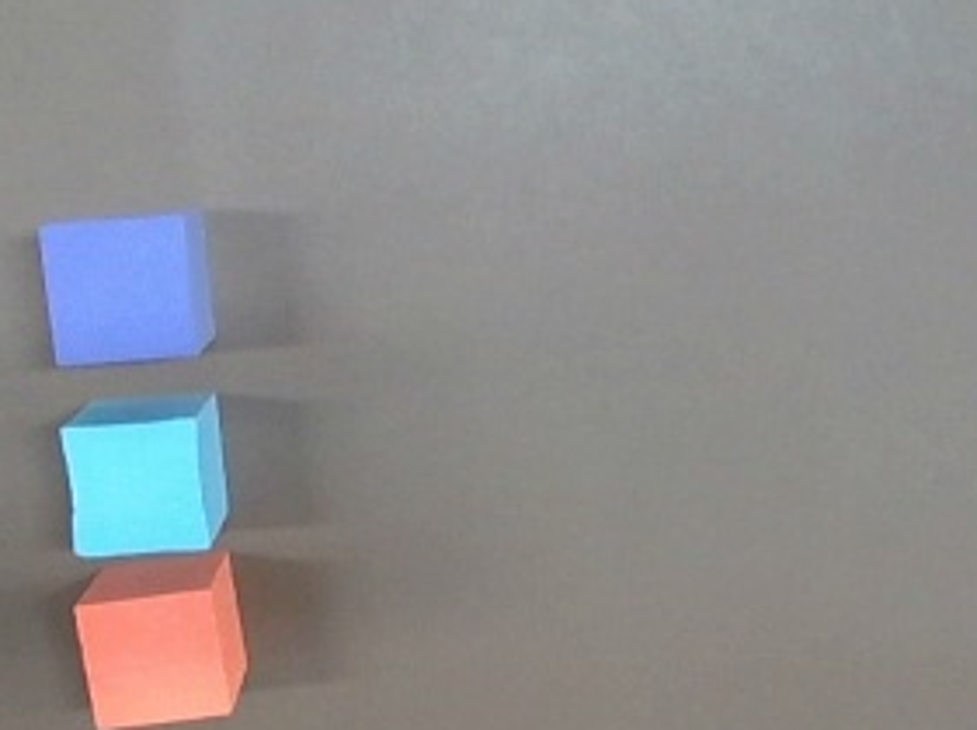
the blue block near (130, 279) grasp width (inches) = 3
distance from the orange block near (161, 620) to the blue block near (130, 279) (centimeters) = 15
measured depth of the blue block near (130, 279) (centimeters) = 57
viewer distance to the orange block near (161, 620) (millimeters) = 606
